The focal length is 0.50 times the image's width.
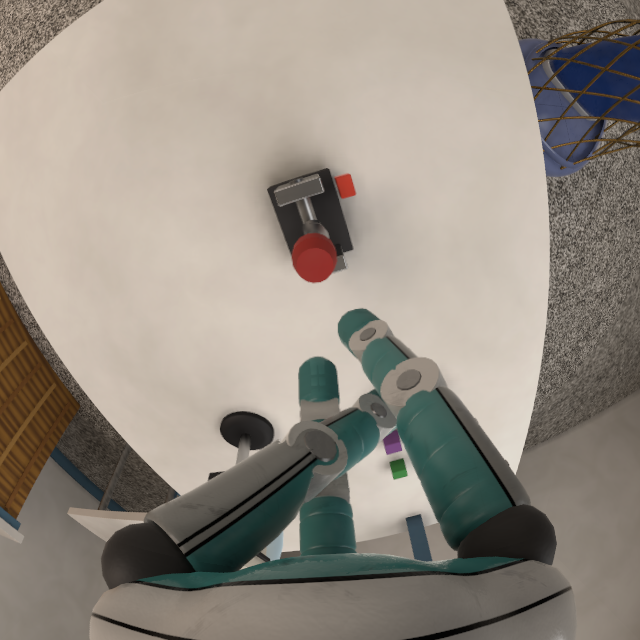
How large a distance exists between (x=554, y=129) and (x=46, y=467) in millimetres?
3696

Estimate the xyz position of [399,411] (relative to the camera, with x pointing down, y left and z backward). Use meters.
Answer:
(0.024, -0.020, -0.079)

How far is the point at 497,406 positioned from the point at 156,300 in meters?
0.70

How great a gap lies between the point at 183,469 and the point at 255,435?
0.882 ft

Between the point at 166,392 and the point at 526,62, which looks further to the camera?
the point at 526,62

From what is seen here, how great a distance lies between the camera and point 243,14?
26.7 centimetres

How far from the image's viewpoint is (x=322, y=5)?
266 mm

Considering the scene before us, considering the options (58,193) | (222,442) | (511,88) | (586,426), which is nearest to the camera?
(511,88)

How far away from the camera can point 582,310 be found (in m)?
1.42

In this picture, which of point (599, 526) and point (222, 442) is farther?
point (599, 526)

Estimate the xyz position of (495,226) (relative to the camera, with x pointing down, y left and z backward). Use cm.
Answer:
(-14.1, -26.5, -42.1)

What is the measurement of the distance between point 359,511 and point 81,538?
2.64 meters

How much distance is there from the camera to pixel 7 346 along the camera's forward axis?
1.17 meters

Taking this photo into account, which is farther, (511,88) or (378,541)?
(378,541)

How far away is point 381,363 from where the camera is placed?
0.317 feet

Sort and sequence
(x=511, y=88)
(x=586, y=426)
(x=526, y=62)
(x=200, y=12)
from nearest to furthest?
(x=200, y=12)
(x=511, y=88)
(x=526, y=62)
(x=586, y=426)

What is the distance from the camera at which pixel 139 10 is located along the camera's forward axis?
0.24 meters

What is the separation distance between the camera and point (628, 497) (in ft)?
4.16

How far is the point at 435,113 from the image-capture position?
34.3 centimetres

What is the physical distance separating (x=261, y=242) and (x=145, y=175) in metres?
0.19

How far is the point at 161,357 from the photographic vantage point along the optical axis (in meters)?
0.51

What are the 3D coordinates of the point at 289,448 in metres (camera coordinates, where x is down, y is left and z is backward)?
(0.031, 0.007, -0.073)

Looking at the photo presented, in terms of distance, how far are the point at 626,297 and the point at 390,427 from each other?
2.34 metres
